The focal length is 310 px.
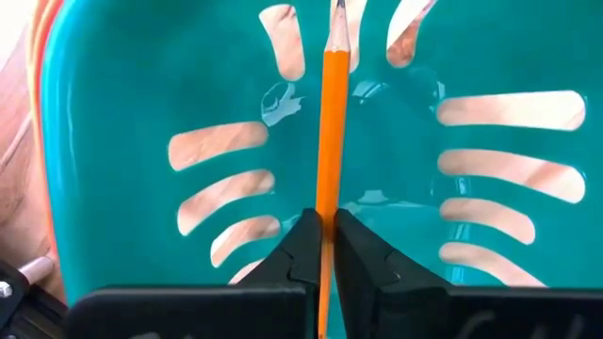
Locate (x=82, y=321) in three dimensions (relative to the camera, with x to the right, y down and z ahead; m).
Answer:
(-0.026, 0.018, 0.035)

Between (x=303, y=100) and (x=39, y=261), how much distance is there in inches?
7.60

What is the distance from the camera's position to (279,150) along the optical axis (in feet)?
0.549

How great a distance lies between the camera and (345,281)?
83 millimetres

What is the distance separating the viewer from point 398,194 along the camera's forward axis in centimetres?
17.3

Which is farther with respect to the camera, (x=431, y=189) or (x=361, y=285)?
(x=431, y=189)

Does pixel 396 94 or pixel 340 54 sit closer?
pixel 340 54

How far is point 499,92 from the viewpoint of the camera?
15.2 cm

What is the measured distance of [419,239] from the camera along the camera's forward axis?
0.583 ft

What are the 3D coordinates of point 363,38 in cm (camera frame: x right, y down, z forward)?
(3.0, -6.7, 15.1)

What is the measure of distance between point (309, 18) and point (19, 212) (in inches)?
8.52

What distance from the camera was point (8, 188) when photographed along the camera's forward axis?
0.629 feet

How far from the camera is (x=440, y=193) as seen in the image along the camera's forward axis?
17.2cm

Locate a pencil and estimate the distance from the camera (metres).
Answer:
(329,132), 0.094 metres

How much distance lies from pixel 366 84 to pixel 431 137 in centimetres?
4.6

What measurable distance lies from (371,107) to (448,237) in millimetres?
89

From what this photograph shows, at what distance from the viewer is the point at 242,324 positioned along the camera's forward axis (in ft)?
0.119

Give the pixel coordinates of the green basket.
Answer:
[123,104]

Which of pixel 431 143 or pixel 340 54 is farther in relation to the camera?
pixel 431 143
